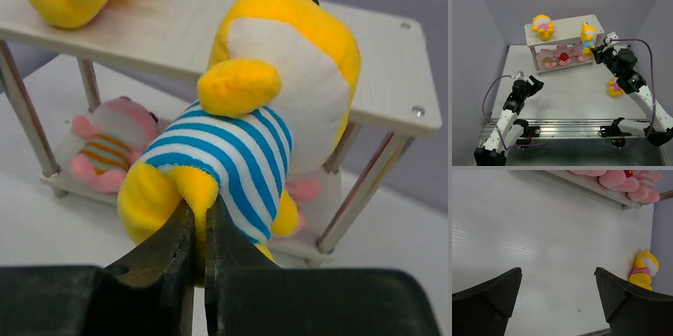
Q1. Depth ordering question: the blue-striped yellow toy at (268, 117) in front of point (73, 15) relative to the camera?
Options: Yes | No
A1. Yes

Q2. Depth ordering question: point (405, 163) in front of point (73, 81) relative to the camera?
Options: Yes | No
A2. Yes

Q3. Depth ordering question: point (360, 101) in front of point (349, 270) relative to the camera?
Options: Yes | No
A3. No

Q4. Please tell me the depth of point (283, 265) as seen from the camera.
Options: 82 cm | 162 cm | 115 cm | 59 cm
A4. 59 cm

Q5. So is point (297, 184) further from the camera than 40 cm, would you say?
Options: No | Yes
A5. Yes

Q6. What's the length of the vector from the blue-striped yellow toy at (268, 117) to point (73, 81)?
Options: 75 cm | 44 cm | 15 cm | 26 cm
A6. 75 cm

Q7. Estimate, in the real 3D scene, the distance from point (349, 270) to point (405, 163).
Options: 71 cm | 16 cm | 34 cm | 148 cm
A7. 71 cm

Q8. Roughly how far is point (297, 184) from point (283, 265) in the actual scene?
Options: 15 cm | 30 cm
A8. 15 cm

